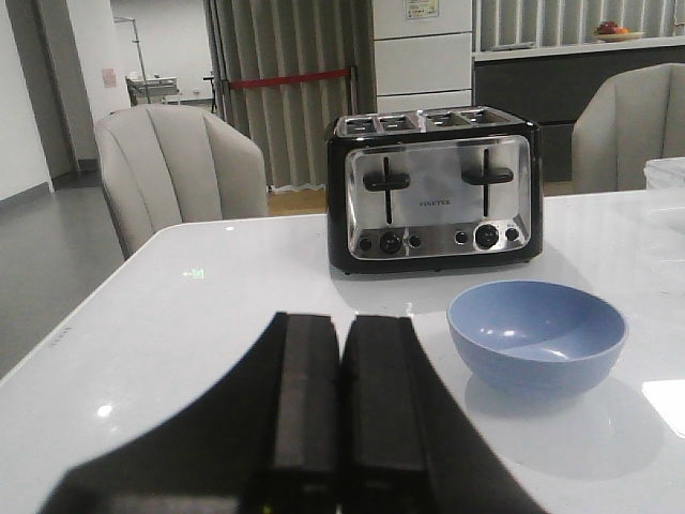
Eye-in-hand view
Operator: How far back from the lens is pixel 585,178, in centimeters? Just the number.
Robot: 164.4
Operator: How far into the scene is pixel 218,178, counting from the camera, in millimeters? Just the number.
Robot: 1837
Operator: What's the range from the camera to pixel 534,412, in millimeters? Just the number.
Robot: 397
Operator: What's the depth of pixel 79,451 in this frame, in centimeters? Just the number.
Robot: 39.6
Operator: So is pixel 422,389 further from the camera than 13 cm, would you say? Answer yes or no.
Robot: No
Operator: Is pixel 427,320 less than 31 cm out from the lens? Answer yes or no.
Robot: No
